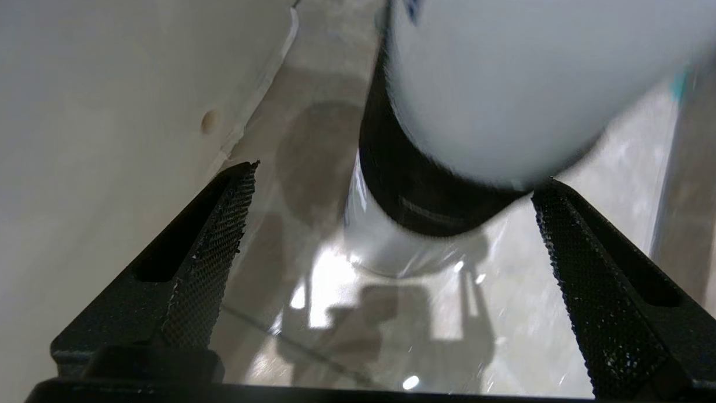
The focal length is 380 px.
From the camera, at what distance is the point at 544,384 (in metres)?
0.217

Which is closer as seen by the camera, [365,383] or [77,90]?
[77,90]

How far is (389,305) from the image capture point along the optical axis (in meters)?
0.218

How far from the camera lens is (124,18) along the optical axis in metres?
0.134

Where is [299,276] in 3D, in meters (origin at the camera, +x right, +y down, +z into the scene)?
(-0.035, 0.044, 0.218)

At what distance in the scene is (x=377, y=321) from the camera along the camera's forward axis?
8.47 inches

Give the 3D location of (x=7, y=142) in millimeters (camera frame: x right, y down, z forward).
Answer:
(-110, -19, 114)

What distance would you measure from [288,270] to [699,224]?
0.857ft

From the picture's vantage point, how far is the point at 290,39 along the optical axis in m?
0.259

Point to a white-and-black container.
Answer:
(450,135)

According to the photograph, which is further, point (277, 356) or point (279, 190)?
point (279, 190)

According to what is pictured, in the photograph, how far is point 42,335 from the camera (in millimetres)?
171

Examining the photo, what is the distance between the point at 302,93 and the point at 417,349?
0.579 ft

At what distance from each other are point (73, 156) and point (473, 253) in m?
0.208

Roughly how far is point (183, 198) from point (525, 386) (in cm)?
23.4

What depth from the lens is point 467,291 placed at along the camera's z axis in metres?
0.224

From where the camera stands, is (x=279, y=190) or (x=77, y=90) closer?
(x=77, y=90)

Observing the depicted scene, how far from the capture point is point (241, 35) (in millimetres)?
212
